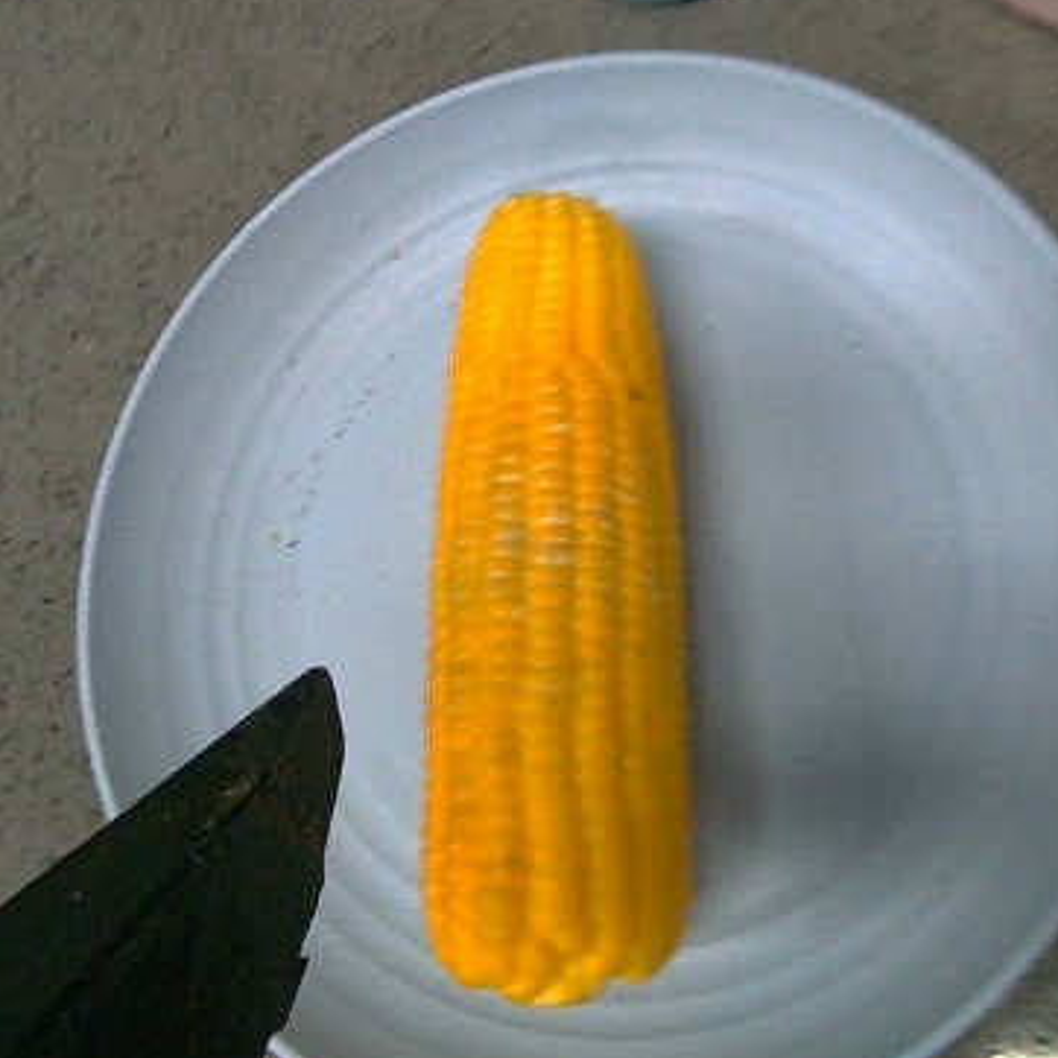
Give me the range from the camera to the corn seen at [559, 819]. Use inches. Depth: 7.6in.
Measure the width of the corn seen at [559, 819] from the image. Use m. Around 0.046m across.
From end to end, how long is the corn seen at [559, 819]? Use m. Roughly 0.153m.
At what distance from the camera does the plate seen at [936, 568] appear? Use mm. 244mm from the camera.
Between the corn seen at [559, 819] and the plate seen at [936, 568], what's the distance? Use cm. That's roughly 9.6cm.
